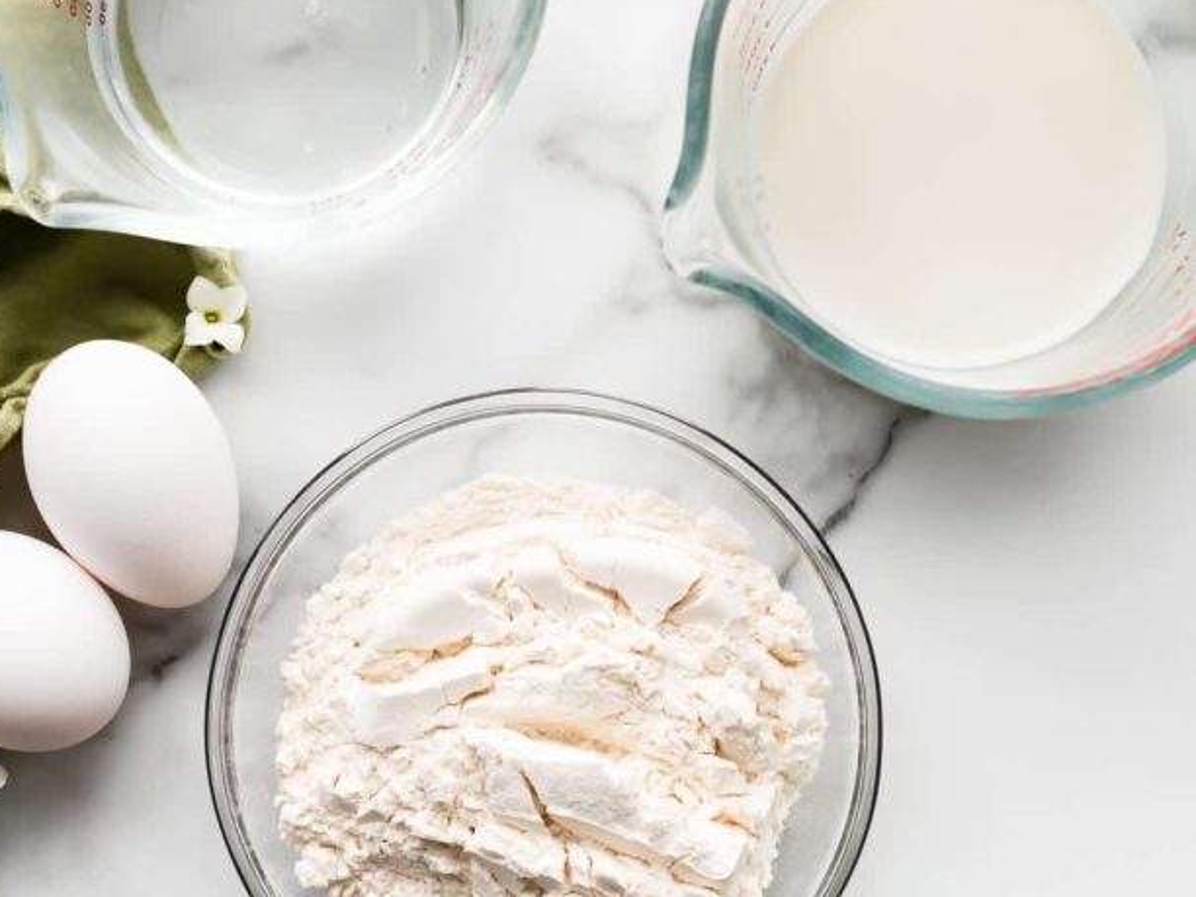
Operator: How wide should I open the fingers to get around the white egg seen at 131,473?
Robot: around 3.9 centimetres
Operator: How long is the white egg seen at 131,473 at its longest point?
Robot: around 5.5 centimetres
Operator: Compute the depth of the clear glass bowl of flour seen at 536,456 in camera coordinates.
Robot: around 49.7 centimetres
Operator: How far does the white egg seen at 131,473 lie from the point of view of this shot?
Robot: around 45.8 centimetres
